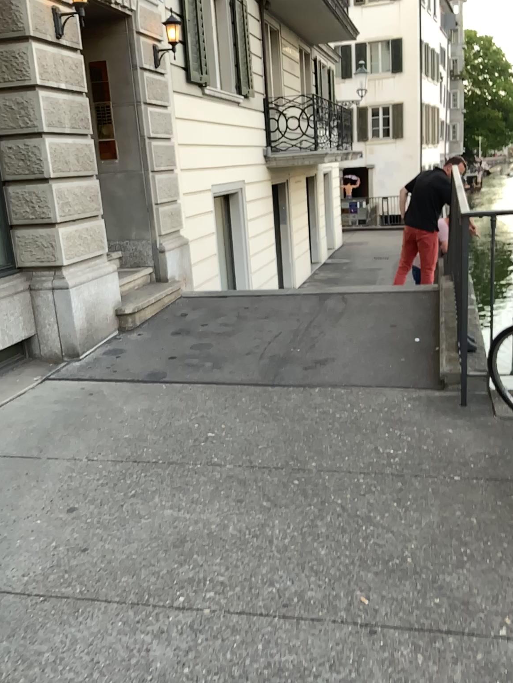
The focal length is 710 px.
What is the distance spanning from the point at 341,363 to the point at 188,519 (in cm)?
222

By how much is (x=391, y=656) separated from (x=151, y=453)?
1.89 m

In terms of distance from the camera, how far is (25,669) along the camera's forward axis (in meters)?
2.15

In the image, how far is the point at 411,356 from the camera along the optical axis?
4950 millimetres

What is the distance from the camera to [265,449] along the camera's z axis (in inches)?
144

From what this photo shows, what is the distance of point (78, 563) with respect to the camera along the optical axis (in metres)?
2.69

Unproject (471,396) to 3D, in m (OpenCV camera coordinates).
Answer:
(1.32, 0.34, 4.35)

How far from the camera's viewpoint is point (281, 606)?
2375mm

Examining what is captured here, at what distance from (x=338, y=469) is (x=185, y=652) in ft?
4.62

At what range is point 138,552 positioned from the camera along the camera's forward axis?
2.74 metres

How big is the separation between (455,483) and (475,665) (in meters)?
1.22

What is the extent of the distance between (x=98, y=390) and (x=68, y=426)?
2.11ft

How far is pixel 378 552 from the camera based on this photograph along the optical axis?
105 inches

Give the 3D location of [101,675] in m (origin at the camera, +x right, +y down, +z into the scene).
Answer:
(-0.46, 0.99, 2.10)

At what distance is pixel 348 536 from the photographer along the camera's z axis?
9.15 feet

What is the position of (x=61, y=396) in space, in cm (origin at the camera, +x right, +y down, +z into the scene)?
(-128, 36, 473)

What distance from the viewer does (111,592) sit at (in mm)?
2498
